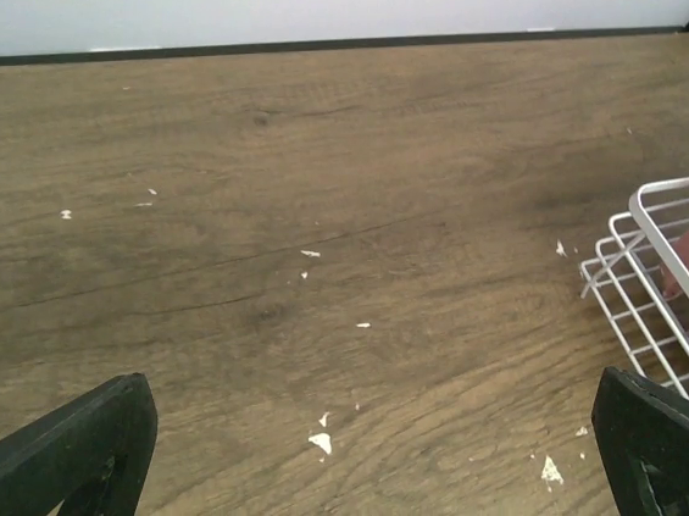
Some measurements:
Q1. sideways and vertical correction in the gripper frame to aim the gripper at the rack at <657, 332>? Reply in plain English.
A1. Move 251 mm to the right and 187 mm down.

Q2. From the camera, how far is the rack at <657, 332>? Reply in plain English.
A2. Close to 416 mm.

